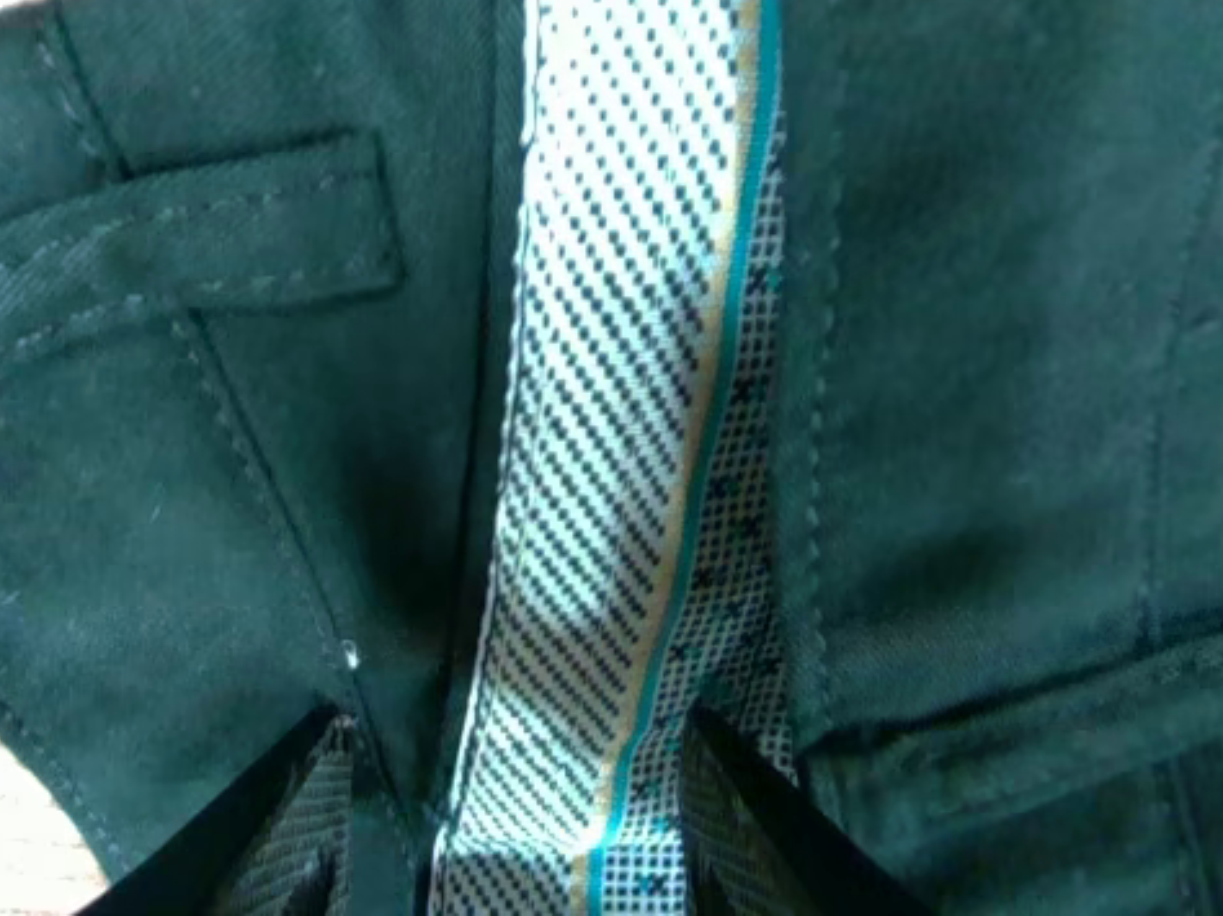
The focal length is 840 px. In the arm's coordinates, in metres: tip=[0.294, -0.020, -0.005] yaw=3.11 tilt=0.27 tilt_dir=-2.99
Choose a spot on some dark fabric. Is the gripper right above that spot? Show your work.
Dark fabric: at (1061, 421)
Going straight down, the gripper lands at: (498, 711)
Gap right in the image ≈ 0.069 m
Gap up in the image ≈ 0.033 m
Image right, in the arm's axes = (cos(yaw), sin(yaw)) = (cos(3.11), sin(3.11)) = (-1.000, 0.032)
Image up, in the arm's axes = (-sin(yaw), cos(yaw)) = (-0.032, -1.000)
Move = gap right × image right + gap up × image up = 0.069 × (-1.000, 0.032) + 0.033 × (-0.032, -1.000) = (-0.070, -0.031) m
New position = tip + move = (0.294, -0.020) + (-0.070, -0.031) = (0.224, -0.051) m
Length of the move = √((-0.070)² + (-0.031)²) = 0.077 m
Lined up (within 0.02 m)? 0.077 ≥ 0.02, so no
